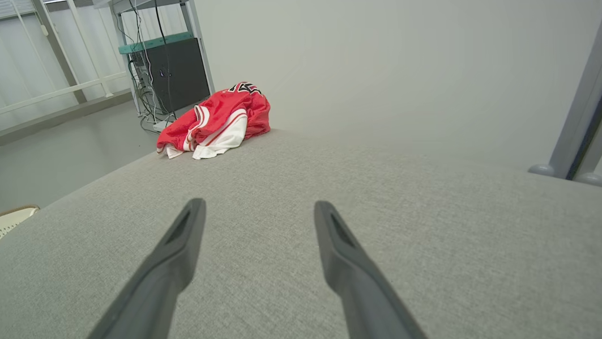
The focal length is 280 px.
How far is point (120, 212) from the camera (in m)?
0.35
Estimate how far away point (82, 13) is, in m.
2.35
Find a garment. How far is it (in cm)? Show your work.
Pixel: (222, 121)
Edges: (159, 152), (266, 99)
Size in the image = sqrt((266 - 159)^2 + (152 - 99)^2) = 119 px
Physical size: about 21.7 cm
Distance from the camera = focal length * physical size / size in the image = 280 * 21.7 / 119 = 51.1 cm
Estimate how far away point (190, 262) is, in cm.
8.5
